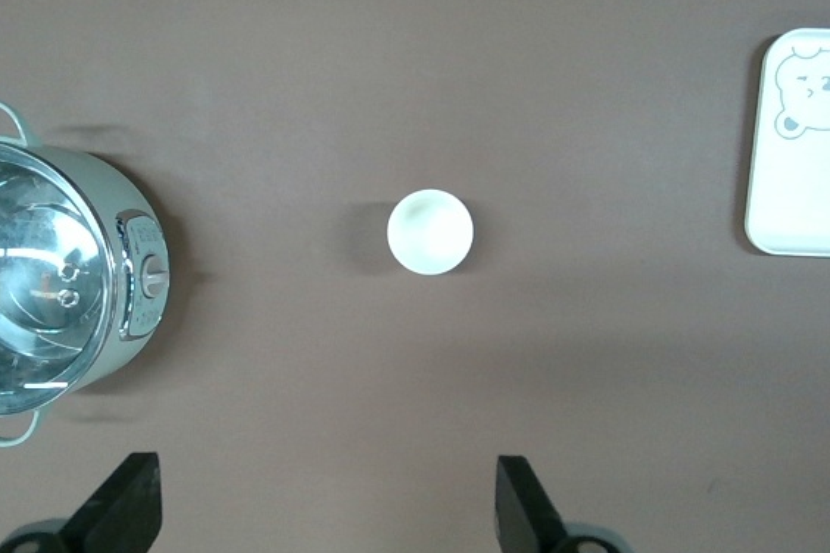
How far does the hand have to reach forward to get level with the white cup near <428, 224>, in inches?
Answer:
Roughly 16.0 inches.
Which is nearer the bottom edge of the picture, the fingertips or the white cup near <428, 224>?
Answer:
The fingertips are nearer the bottom of the picture than the white cup near <428, 224>.
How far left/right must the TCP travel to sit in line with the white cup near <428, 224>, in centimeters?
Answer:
7.4 centimeters right or so.
